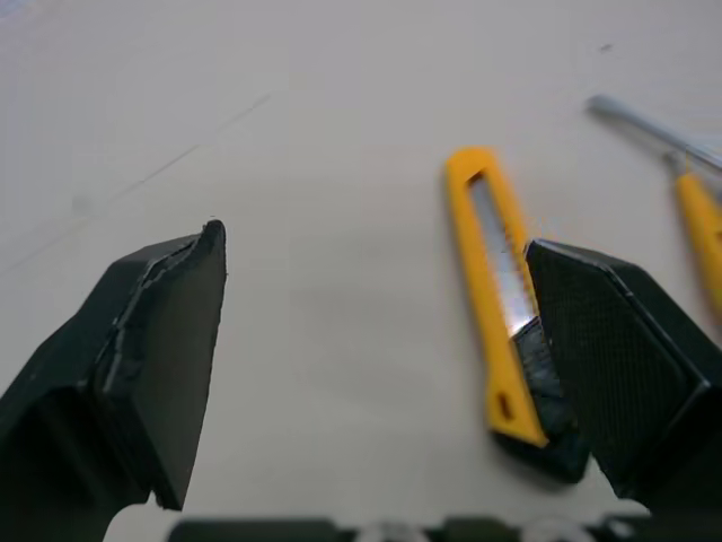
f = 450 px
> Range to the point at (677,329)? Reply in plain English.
Somewhere near 61 mm.
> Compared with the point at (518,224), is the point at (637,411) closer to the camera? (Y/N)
Y.
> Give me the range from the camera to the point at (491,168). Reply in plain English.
That's 220 mm.
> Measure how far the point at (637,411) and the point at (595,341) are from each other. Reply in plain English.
Close to 13 mm.
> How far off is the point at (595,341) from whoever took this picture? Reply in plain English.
It's about 73 mm away.
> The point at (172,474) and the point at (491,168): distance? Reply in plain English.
Roughly 198 mm in a straight line.
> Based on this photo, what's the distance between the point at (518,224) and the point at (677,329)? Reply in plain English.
They're about 145 mm apart.
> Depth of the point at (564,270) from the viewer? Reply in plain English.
83 mm.
